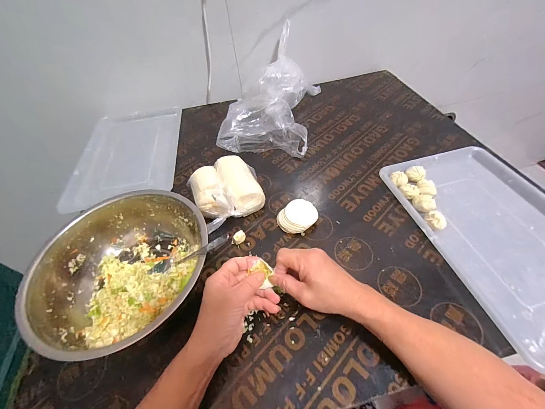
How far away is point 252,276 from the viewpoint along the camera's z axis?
0.33 metres

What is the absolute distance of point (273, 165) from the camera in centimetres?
57.5

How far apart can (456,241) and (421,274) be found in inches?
3.51

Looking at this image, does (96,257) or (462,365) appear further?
(96,257)

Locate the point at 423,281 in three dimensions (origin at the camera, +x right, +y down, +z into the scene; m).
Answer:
(0.235, 0.119, 0.382)

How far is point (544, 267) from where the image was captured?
373 millimetres

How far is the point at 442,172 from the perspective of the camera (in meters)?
0.50

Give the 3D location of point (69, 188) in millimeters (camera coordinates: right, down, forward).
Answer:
(-457, -36, 555)

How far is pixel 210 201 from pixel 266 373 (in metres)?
0.27

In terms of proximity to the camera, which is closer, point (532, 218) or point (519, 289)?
point (519, 289)

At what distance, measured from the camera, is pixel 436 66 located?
5.414ft

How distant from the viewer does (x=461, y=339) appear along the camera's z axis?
288 millimetres

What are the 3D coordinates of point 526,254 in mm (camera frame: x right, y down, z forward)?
(399, 78, 386)

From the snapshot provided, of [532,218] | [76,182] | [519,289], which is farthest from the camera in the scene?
[76,182]

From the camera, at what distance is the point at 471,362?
260 millimetres

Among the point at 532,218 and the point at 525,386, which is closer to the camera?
the point at 525,386

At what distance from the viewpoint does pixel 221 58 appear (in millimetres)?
681

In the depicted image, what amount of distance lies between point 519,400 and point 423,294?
0.468 ft

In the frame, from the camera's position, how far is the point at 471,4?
52.83 inches

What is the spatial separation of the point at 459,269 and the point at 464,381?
16.5 cm

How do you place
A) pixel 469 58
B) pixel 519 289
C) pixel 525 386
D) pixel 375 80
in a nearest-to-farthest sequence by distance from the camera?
pixel 525 386 → pixel 519 289 → pixel 375 80 → pixel 469 58

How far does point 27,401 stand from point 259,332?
12.07 inches

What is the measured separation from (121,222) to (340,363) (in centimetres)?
42.3
